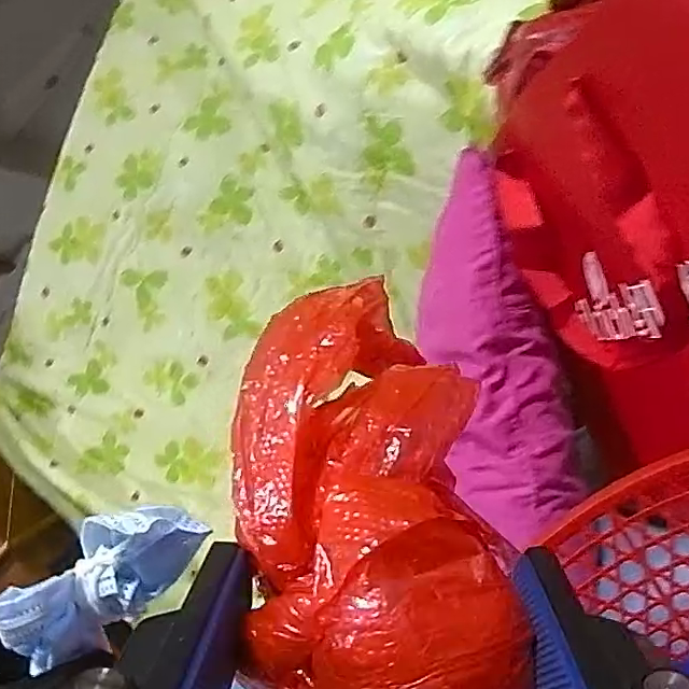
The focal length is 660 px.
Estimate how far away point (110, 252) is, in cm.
131.4
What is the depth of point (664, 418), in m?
0.413
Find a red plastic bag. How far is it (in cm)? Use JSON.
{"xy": [388, 636], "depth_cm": 9.9}
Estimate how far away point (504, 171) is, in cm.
46.7
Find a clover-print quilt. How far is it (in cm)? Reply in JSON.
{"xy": [285, 97], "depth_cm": 96.4}
